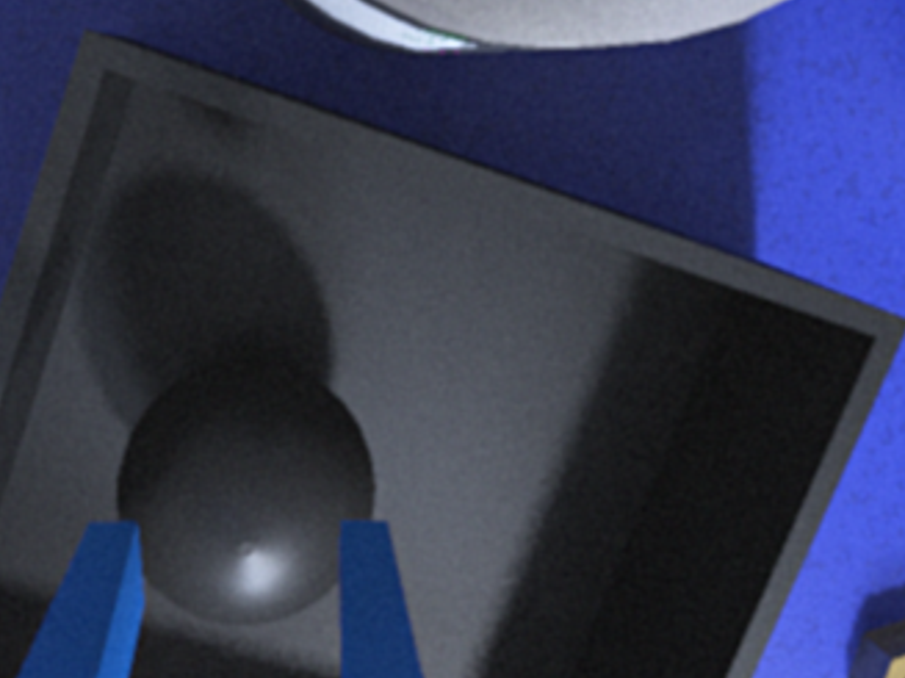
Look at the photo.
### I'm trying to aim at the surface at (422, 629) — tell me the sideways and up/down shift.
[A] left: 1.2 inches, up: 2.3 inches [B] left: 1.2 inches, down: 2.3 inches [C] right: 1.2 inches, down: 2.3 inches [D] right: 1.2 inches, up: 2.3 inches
C

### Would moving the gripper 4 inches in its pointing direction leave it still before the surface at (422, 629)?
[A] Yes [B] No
B

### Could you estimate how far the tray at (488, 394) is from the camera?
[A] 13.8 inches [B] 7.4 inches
B

